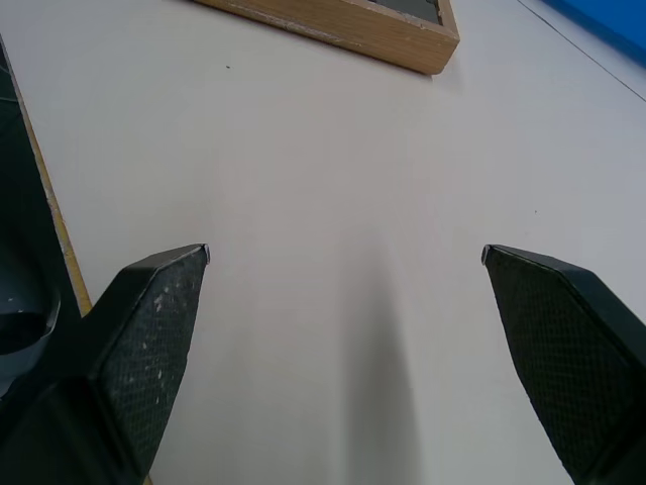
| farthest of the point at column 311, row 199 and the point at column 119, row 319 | the point at column 311, row 199 |
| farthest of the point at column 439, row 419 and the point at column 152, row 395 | the point at column 439, row 419 |
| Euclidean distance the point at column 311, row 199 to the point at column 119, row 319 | 0.10 meters |
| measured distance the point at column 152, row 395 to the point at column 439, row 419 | 0.09 meters |
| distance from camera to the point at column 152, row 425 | 0.07 meters |
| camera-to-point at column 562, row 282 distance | 0.07 meters |
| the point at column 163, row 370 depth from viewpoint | 0.07 meters |
